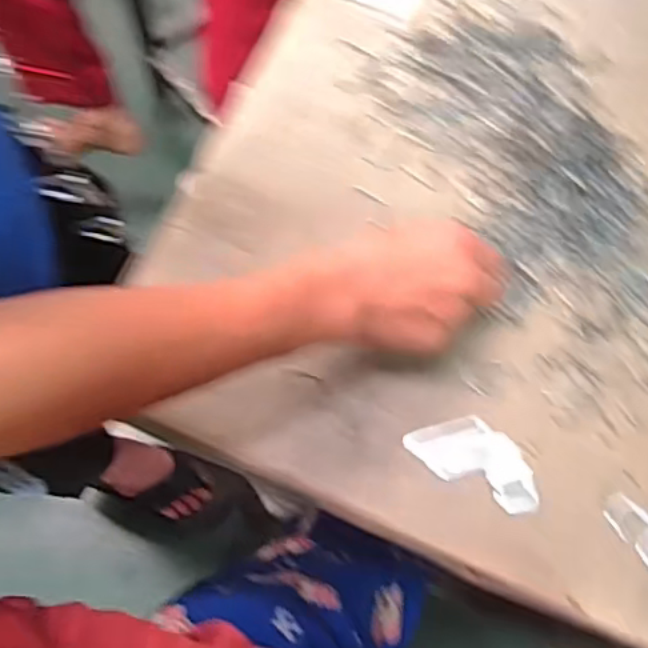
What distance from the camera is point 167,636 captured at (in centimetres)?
35.8

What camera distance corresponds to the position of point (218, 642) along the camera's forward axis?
36.4cm

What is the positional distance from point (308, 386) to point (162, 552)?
91.6cm

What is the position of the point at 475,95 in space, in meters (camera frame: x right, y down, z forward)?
(0.119, -0.179, 0.596)

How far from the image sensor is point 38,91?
114.3 centimetres

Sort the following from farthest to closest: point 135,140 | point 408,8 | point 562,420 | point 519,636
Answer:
1. point 135,140
2. point 519,636
3. point 408,8
4. point 562,420

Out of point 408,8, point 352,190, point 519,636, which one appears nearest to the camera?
point 352,190

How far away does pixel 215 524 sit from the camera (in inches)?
51.49

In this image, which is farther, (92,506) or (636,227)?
(92,506)

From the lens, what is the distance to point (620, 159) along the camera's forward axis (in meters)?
0.570

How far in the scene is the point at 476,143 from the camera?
58.3 cm

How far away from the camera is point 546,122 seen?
0.568 metres

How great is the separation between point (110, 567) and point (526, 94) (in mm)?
1082

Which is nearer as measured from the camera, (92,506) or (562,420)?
(562,420)

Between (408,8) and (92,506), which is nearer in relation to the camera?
(408,8)

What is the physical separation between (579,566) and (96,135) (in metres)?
1.017

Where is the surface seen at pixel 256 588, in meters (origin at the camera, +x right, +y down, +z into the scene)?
(-0.050, 0.196, 0.566)

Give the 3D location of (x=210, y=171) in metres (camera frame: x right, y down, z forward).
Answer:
(-0.086, -0.115, 0.583)

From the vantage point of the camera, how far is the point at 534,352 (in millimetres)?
529

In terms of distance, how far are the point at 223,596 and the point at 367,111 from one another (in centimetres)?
38.4

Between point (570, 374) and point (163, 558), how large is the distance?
3.226 ft

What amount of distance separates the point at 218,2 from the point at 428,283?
0.663 metres

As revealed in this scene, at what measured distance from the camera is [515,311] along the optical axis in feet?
1.761
